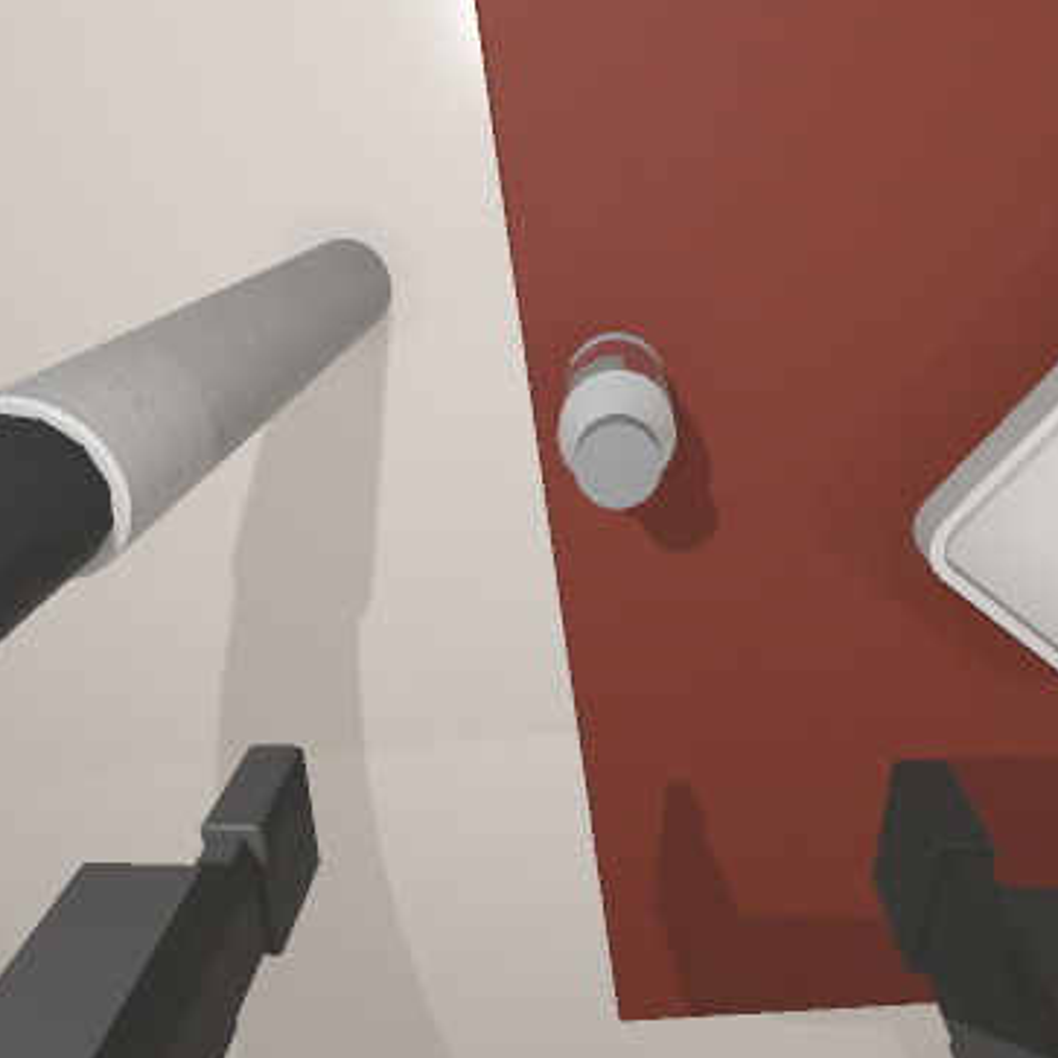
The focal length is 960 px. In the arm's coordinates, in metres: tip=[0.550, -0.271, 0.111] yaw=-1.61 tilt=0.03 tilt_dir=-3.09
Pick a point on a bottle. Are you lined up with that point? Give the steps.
Bottle: pixel (616, 421)
Where the gripper would land: (601, 431)
Error right in the picture: about 0.006 m
Error up in the picture: about 0.002 m
Picture right, in the arm's axes = (cos(yaw), sin(yaw)) = (cos(-1.61), sin(-1.61)) = (-0.039, -0.999)
Picture up, in the arm's axes = (-sin(yaw), cos(yaw)) = (0.999, -0.039)
Move = error right * picture right + error up * picture up = 0.006 * (-0.039, -0.999) + 0.002 * (0.999, -0.039) = (0.002, -0.006) m
Target = tip + move = (0.550, -0.271) + (0.002, -0.006) = (0.552, -0.277) m
Length of the move = sqrt(0.002^2 + (-0.006)^2) = 0.006 m
Lined up (within 0.02 m)? 0.006 < 0.02, so yes
